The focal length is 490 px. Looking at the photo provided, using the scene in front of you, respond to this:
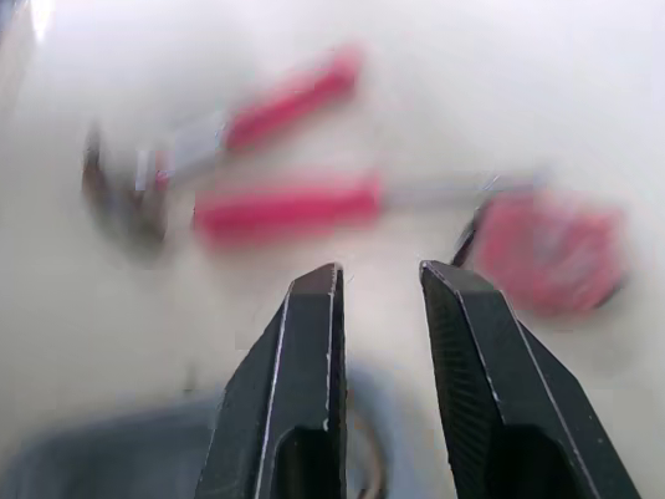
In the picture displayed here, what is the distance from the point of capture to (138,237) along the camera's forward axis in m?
0.220

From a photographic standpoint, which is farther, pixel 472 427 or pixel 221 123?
pixel 221 123

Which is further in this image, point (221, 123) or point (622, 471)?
point (221, 123)

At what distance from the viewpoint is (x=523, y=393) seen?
0.202 ft

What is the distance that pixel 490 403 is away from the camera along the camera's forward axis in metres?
0.062

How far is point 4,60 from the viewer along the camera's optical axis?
0.362 metres

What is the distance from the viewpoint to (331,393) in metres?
0.062

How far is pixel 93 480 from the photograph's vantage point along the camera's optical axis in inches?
5.94

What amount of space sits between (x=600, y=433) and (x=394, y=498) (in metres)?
0.100

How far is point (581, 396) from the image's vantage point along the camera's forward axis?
63 mm

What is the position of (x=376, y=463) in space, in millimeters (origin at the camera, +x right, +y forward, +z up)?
(13, 151, -66)

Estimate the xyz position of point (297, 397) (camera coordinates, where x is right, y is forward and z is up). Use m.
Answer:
(-0.004, 0.062, -0.019)

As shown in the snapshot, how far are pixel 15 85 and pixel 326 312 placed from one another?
0.362 metres

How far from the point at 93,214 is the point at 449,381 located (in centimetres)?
21.7

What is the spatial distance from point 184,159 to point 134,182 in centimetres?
3.1

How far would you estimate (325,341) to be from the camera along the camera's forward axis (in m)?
0.069

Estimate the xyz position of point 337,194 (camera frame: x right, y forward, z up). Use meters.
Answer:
(0.002, 0.231, 0.026)

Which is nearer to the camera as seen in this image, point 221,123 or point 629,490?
point 629,490

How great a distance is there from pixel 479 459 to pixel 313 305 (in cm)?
3.2

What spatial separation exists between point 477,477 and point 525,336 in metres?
0.020

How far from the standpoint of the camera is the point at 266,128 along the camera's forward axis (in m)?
0.263
